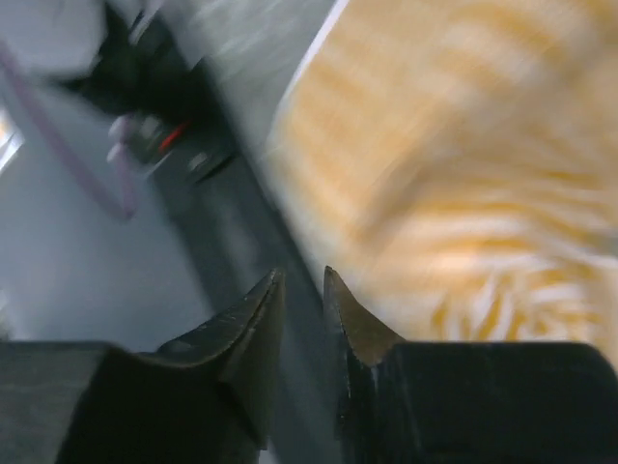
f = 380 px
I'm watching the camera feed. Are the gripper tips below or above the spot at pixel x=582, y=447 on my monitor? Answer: Above
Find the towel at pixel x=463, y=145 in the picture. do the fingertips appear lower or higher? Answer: Lower
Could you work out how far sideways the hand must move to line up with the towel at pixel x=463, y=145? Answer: 11.7 cm right
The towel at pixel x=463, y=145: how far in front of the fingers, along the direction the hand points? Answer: About 15.5 cm
